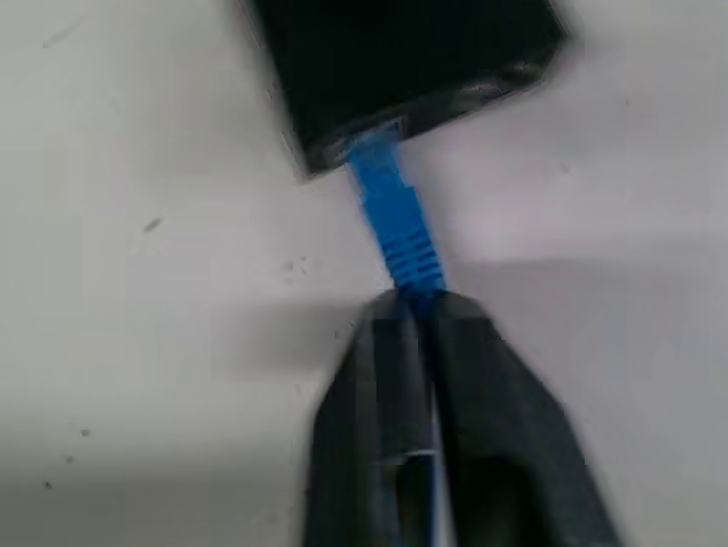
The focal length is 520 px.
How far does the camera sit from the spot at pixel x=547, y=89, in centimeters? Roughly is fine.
11 centimetres or so.
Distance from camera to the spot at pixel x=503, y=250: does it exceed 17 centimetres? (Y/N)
N
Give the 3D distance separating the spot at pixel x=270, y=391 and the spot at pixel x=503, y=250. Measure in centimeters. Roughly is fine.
They're about 5 centimetres apart.
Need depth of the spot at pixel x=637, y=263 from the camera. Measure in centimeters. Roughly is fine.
It's roughly 10 centimetres from the lens.
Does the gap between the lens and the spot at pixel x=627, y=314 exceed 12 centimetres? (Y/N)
N
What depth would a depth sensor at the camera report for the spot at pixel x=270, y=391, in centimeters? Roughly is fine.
10 centimetres.
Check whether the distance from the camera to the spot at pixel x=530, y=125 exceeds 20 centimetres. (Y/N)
N
